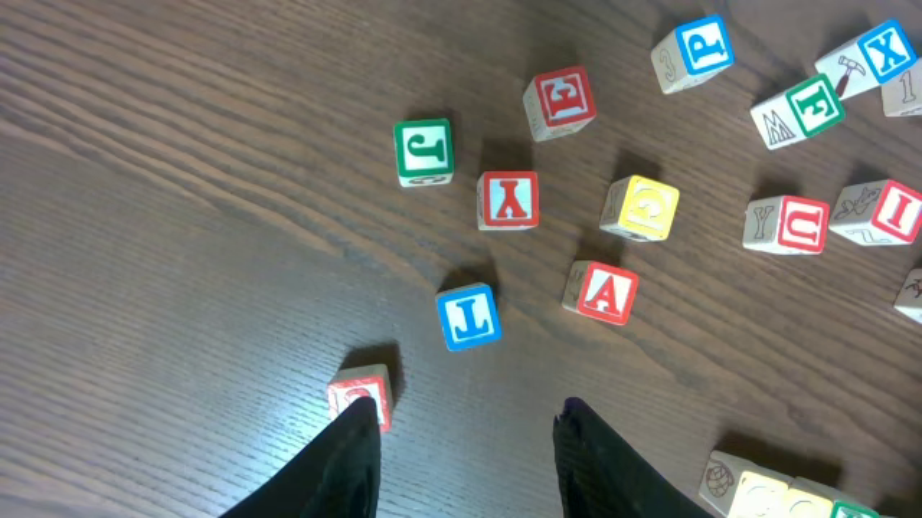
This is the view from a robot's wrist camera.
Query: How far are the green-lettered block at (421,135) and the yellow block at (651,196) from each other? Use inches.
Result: 5.2 inches
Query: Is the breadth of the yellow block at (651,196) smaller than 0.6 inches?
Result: No
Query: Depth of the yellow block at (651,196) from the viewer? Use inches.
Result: 10.3 inches
